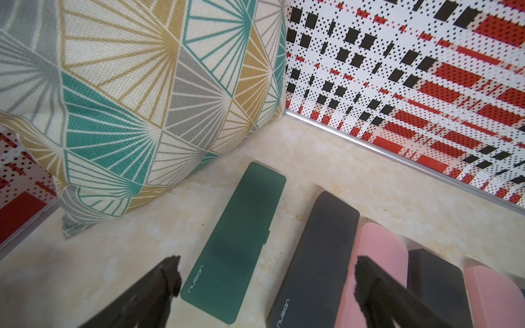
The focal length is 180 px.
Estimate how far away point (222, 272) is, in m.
0.221
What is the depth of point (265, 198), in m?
0.284
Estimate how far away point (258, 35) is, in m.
0.204
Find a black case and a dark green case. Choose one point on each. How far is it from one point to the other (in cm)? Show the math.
Black case: at (305, 306), depth ≈ 21.6 cm
Dark green case: at (216, 286), depth ≈ 21.3 cm
Gap in the image plane ≈ 10.6 cm
Depth gap = 21.6 − 21.3 = 0.3 cm
Distance = √(gap in the image plane² + depth gap²) = √(10.6² + 0.3²) = 10.6 cm
